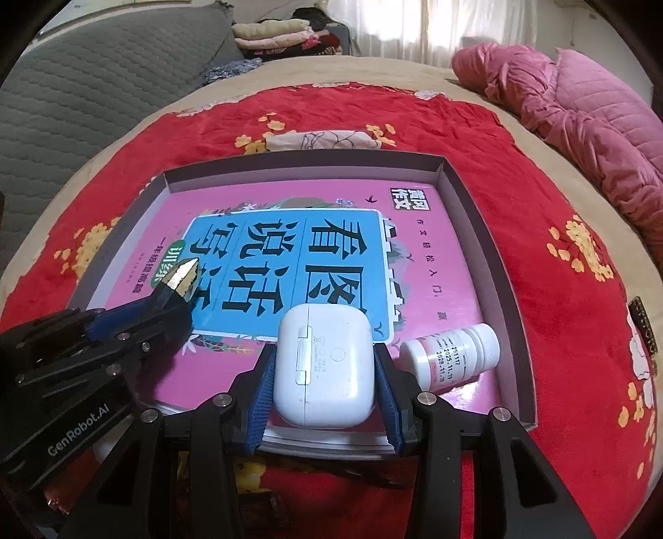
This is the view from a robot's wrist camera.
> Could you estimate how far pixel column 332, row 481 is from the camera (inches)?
4.0 inches
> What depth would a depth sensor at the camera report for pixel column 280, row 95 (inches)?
16.9 inches
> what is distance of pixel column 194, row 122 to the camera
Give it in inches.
15.6 inches
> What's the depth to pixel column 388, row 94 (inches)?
15.8 inches
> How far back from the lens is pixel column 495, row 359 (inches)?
3.9 inches
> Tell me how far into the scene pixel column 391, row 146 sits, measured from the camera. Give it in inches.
10.6 inches
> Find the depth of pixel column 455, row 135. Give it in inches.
11.7 inches
